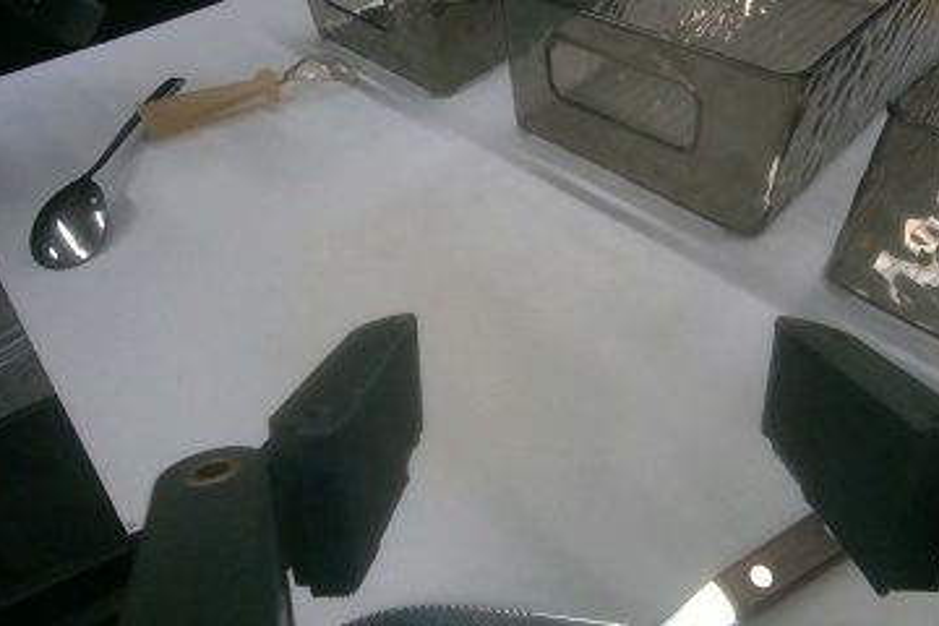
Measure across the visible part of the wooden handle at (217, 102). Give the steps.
True size ≈ 7.8 cm
Endpoints: (144, 122), (278, 86)
Size in pixels = √((278 - 144)² + (122 - 86)²) = 139 px
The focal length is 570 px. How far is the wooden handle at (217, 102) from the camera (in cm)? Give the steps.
Distance = focal length · true size / size in pixels = 570 · 7.8 / 139 = 32.0 cm
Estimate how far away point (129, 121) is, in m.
0.338
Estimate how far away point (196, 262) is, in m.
0.268
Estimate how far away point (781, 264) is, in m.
0.240
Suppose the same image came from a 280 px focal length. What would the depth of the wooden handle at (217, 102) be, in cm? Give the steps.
Distance = focal length · true size / size in pixels = 280 · 7.8 / 139 = 15.7 cm
